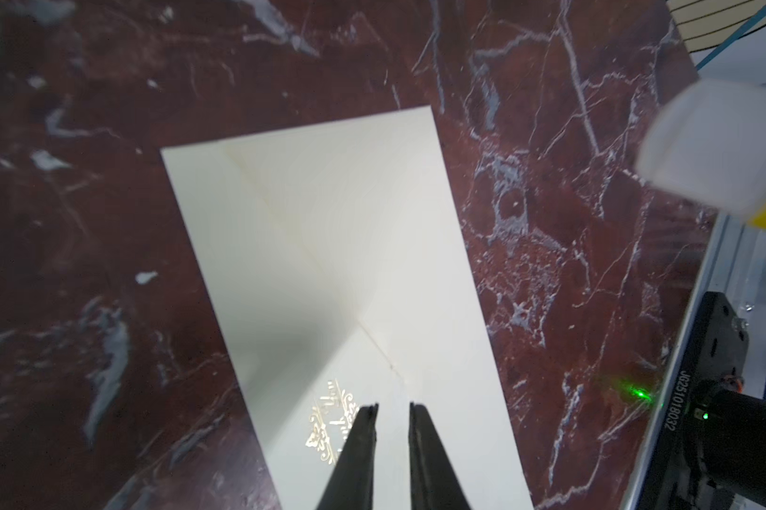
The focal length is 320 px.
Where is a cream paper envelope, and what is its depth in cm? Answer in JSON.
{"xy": [318, 211], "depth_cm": 12.9}
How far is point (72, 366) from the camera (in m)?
0.095
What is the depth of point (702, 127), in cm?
6.6
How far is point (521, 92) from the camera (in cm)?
18.3
